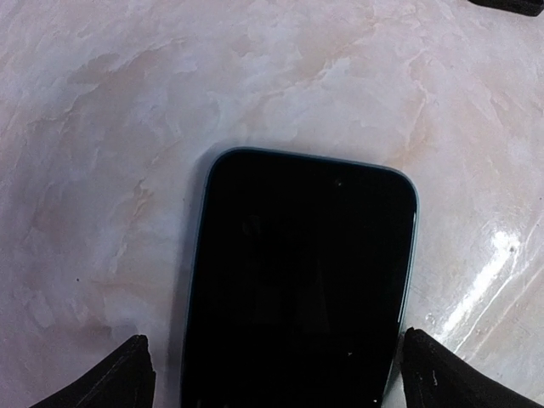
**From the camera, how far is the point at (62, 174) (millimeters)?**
109 millimeters.

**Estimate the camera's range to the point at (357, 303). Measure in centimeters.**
9.4 centimeters.

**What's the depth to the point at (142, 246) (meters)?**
0.104 meters.

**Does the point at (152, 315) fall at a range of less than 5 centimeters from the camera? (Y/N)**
N.

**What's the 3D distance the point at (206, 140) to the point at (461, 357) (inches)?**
5.2 inches.

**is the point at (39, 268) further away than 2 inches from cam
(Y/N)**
Y.

